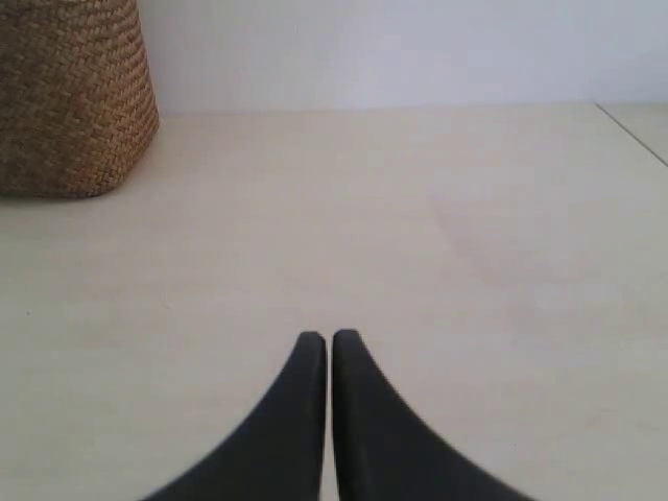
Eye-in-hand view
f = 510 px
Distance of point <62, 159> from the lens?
In camera coordinates, point <62, 159> has a depth of 0.461 metres.
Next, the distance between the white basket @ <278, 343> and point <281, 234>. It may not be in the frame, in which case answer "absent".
absent
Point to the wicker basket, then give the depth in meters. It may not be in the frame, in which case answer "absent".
<73, 99>, 0.435 metres
